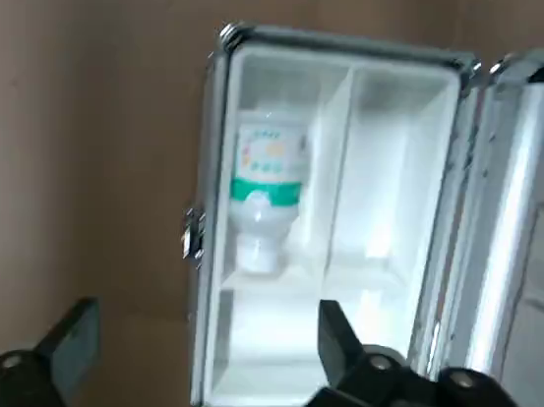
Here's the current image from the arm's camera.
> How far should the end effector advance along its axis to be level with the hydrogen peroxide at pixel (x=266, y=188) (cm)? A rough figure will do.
It's 7 cm.
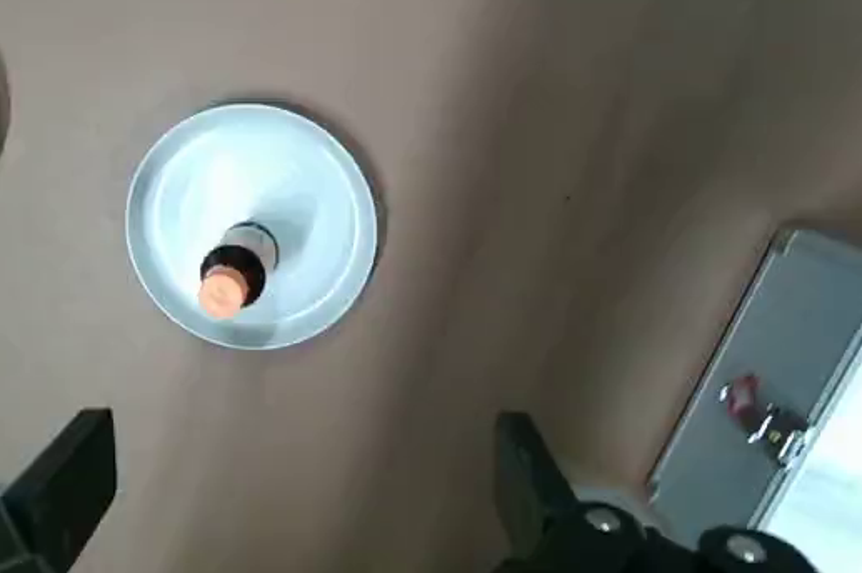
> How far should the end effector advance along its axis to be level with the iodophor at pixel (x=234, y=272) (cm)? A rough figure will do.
It's 25 cm.
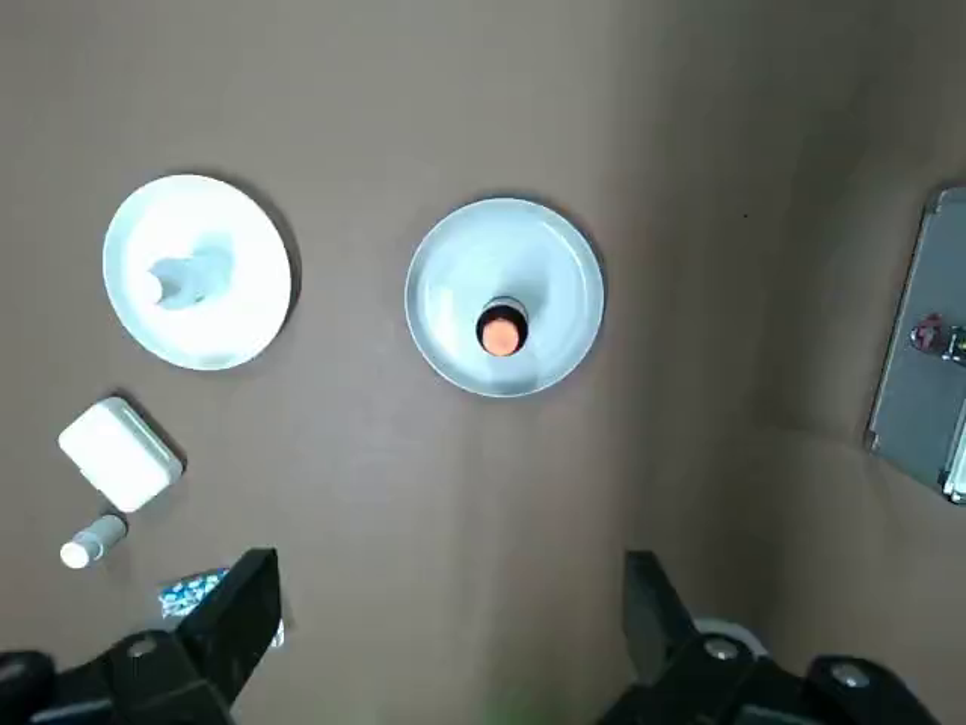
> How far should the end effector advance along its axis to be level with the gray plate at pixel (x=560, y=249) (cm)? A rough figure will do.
It's 41 cm.
